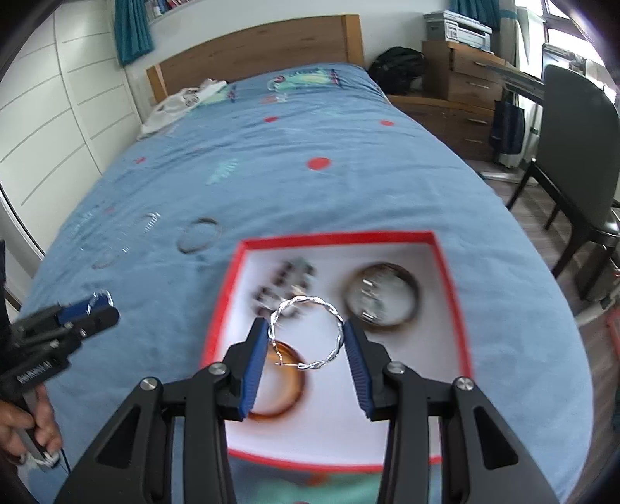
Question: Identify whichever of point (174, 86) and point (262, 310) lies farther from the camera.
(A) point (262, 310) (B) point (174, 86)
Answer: (B) point (174, 86)

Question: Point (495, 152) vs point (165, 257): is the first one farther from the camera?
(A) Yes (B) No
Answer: (A) Yes

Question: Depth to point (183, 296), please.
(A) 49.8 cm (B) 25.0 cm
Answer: (B) 25.0 cm

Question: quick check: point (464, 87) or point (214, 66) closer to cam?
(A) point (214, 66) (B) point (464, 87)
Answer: (B) point (464, 87)

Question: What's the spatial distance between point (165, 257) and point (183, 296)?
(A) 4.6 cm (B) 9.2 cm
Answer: (B) 9.2 cm

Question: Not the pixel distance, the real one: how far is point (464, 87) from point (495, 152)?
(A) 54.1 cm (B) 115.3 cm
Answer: (A) 54.1 cm

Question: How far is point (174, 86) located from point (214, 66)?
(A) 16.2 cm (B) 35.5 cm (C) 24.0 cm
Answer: (B) 35.5 cm

